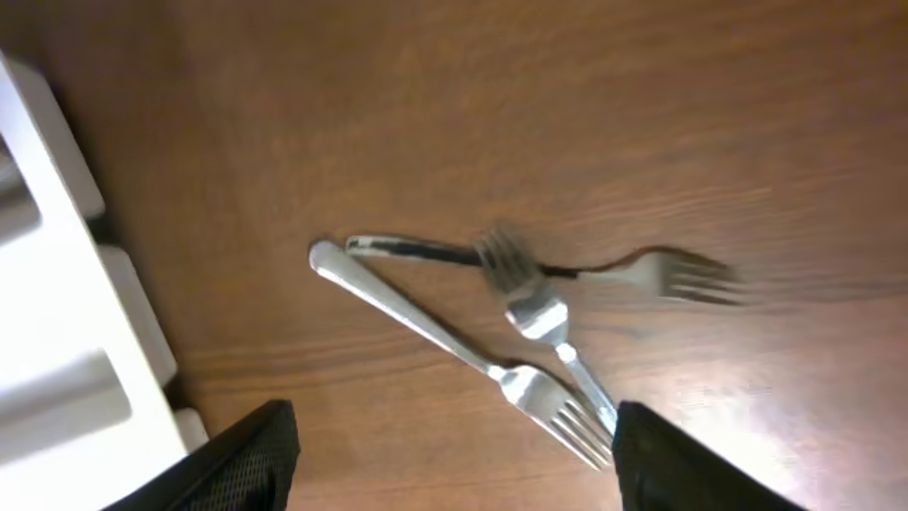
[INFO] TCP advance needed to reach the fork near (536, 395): 5 inches
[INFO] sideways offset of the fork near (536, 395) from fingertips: Right 2 inches
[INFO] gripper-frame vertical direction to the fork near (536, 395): Down
